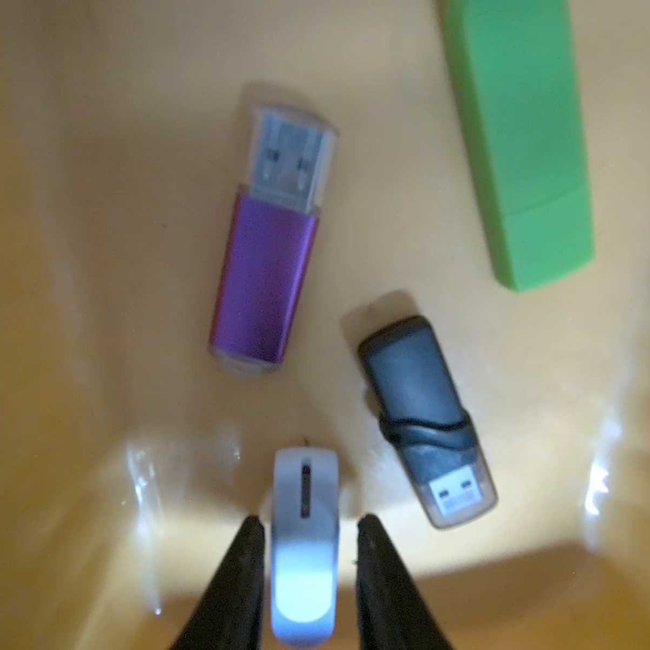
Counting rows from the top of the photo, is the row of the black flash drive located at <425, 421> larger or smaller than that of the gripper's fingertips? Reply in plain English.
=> The row number is smaller for the black flash drive located at <425, 421>.
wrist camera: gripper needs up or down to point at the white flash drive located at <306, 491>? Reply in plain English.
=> To point straight at the white flash drive located at <306, 491>, the robot's hand shifts in its camera picture up.
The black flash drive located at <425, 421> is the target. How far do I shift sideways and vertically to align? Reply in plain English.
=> The alignment correction needed for the black flash drive located at <425, 421> in the gripper frame is 2.5 centimetres right and 2.7 centimetres up.
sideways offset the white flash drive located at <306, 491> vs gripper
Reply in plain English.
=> I need to move sideways to line up with the white flash drive located at <306, 491>, and the move is 0.4 centimetres left.
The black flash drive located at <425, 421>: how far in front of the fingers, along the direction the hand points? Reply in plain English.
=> Ignoring sideways offset, the black flash drive located at <425, 421> is ahead of the fingertips along the gripper's pointing direction by 0.8 centimetres.
